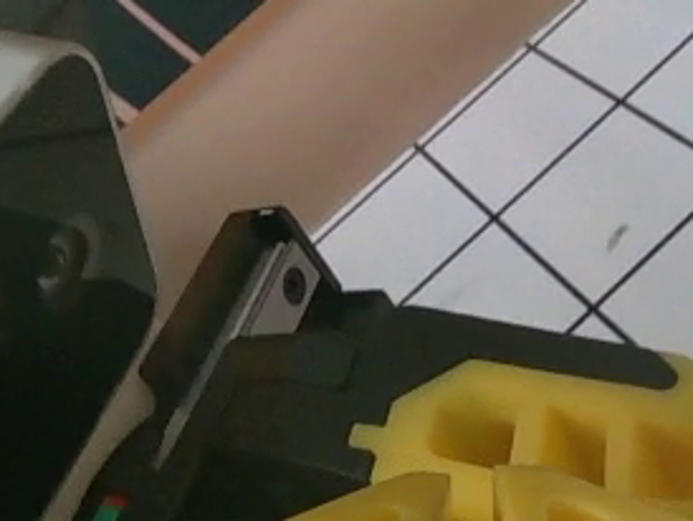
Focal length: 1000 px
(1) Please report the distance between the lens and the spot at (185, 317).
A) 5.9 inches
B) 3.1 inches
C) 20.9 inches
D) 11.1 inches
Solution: A
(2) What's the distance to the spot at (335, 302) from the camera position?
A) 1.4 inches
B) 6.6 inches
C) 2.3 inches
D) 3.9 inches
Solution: B
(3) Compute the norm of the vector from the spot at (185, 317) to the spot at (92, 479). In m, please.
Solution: 0.027 metres
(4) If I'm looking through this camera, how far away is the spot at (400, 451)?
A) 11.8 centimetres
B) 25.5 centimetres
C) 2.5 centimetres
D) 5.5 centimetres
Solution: A
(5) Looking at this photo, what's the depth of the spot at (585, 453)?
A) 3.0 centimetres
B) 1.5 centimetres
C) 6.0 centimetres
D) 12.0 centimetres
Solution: D
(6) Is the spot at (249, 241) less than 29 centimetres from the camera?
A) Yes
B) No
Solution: A
